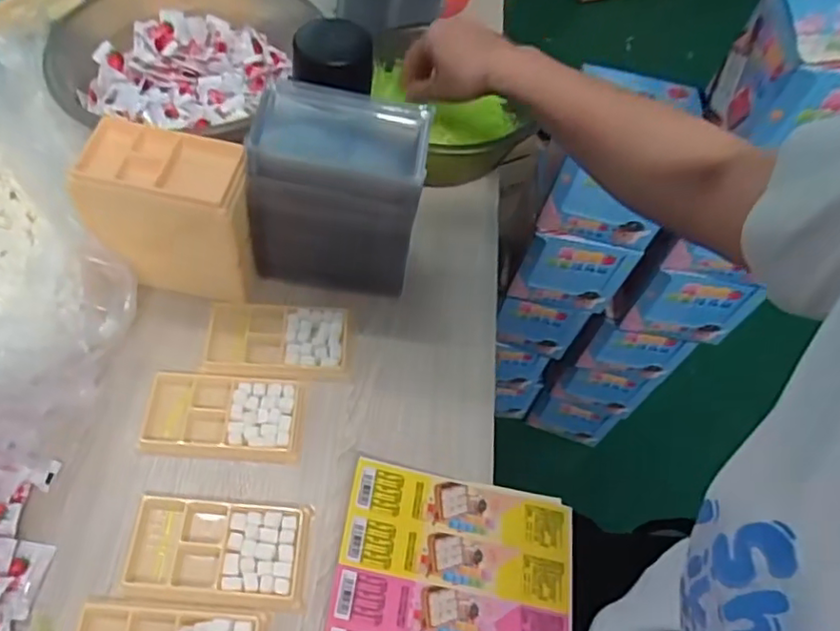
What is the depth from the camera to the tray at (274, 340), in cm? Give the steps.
Opposite edges: (207, 337), (347, 344)
Real span across the line of sight ≈ 12.7 cm
Span in the image = sqrt((347 - 207)^2 + (344 - 337)^2) = 140 px
Focal length ≈ 590 px
Distance = focal length * real span / span in the image = 590 * 12.7 / 140 = 53.5 cm
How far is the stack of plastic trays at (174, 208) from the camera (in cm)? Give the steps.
Opposite edges: (73, 200), (247, 200)
Real span across the line of sight ≈ 15.6 cm
Span in the image = 247 - 73 = 174 px
Distance = focal length * real span / span in the image = 590 * 15.6 / 174 = 52.9 cm
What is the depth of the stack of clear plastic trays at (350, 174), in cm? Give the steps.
Opposite edges: (348, 92), (309, 285)
Real span across the line of sight ≈ 17.7 cm
Span in the image = sqrt((348 - 309)^2 + (285 - 92)^2) = 197 px
Distance = focal length * real span / span in the image = 590 * 17.7 / 197 = 53.0 cm
